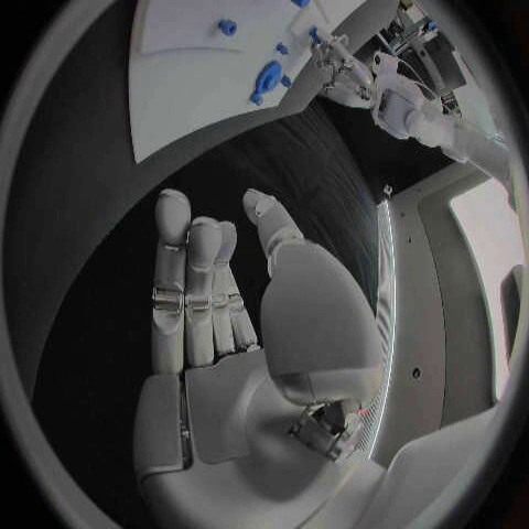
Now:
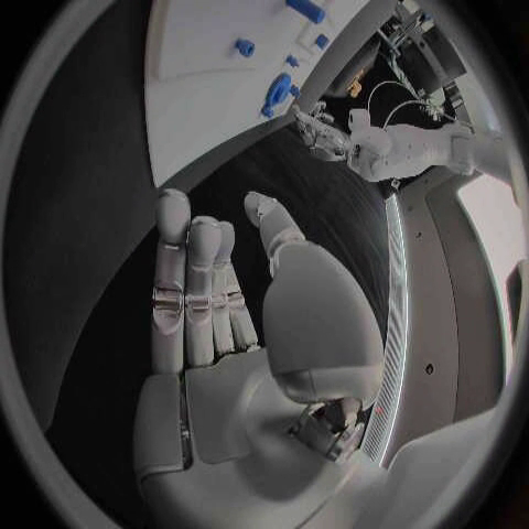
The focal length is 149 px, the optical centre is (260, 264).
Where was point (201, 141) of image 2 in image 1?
[184, 121]
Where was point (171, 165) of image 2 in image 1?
[153, 143]
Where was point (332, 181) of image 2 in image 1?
[324, 181]
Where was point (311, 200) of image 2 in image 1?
[302, 198]
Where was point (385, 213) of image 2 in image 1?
[376, 217]
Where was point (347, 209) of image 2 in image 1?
[338, 211]
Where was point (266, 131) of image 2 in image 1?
[256, 121]
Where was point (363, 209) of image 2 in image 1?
[354, 212]
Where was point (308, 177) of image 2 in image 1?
[300, 176]
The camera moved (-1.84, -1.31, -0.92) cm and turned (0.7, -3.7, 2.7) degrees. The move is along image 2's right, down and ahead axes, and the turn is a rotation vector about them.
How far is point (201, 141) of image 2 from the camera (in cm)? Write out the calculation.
In image 1: (184, 121)
Lens distortion: too large to triangulate
Depth by eye ≈ 16.6 cm
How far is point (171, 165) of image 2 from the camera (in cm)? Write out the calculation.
In image 1: (153, 143)
Lens distortion: too large to triangulate
Depth by eye ≈ 14.9 cm
